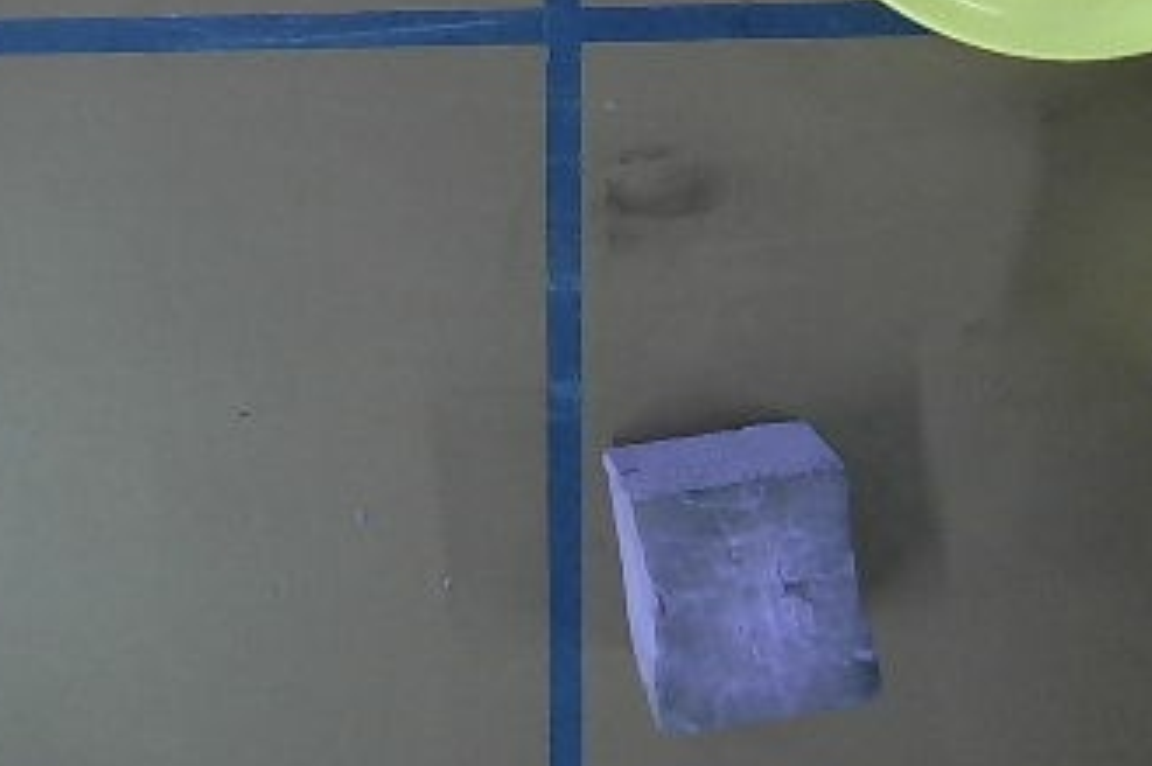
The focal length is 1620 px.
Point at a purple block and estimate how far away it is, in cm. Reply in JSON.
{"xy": [751, 631], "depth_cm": 40.8}
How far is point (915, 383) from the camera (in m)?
0.460
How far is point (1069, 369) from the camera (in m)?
0.459
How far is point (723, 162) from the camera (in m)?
0.453
